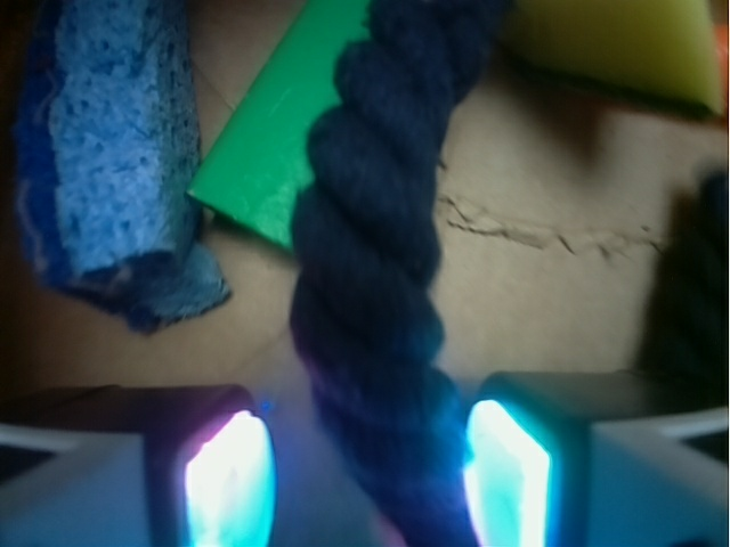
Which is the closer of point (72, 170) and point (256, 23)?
point (72, 170)

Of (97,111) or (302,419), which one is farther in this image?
(302,419)

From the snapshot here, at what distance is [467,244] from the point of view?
0.252 feet

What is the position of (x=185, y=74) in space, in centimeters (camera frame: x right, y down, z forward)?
(-3.2, -4.0, 7.1)

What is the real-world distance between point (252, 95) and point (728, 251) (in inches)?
4.01

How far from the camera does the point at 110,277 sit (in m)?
0.049

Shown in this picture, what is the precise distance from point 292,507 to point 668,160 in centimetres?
11.1

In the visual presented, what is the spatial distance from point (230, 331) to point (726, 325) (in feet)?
0.332

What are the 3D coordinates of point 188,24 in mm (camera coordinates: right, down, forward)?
(-35, -57, 79)

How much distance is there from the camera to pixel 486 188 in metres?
0.078

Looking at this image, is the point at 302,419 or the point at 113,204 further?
the point at 302,419

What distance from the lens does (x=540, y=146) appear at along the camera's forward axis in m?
0.079

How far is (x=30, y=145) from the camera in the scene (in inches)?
1.90

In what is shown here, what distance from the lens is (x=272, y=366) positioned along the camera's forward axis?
0.073m

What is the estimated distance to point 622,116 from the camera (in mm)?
80

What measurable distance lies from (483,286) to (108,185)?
6.7cm

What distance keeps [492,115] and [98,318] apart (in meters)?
0.093

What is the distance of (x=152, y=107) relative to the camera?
5.3cm

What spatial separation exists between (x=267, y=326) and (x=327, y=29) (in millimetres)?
54

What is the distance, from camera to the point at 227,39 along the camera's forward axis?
0.079 meters

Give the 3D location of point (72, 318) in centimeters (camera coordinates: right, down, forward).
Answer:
(-5.6, 0.8, 7.4)
